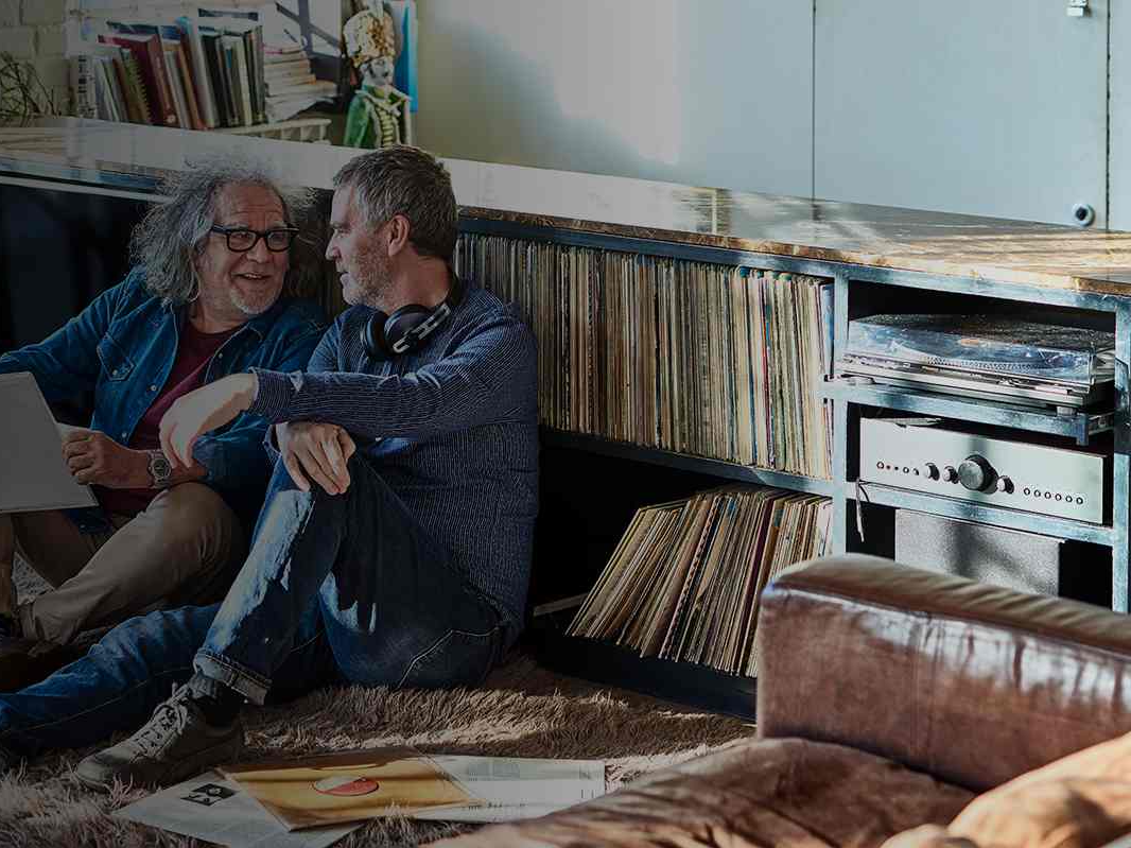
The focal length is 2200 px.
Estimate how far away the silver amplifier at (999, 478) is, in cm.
292.6
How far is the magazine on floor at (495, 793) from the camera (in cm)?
299.8
